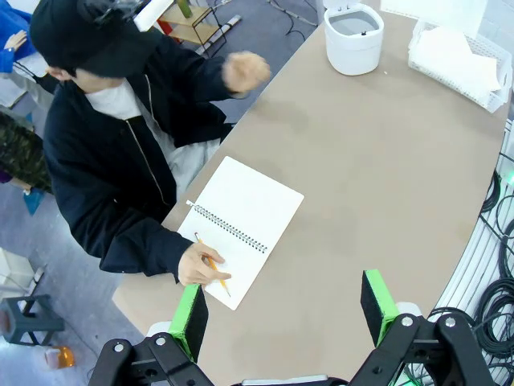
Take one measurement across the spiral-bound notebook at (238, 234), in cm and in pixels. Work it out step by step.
Physical span ≈ 21.0 cm
Edges: (188, 204), (270, 254)
Span in the image = √((270 − 188)² + (254 − 204)²) = 96 px
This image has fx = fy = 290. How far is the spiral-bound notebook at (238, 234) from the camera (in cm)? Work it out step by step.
Distance from the camera = focal length × physical span ÷ span in the image = 290 × 21.0 ÷ 96 = 63.4 cm
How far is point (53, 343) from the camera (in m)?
1.409
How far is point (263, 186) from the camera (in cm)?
63.9
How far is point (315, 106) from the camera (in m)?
0.709
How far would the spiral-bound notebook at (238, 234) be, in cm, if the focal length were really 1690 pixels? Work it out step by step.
Distance from the camera = focal length × physical span ÷ span in the image = 1690 × 21.0 ÷ 96 = 369.7 cm
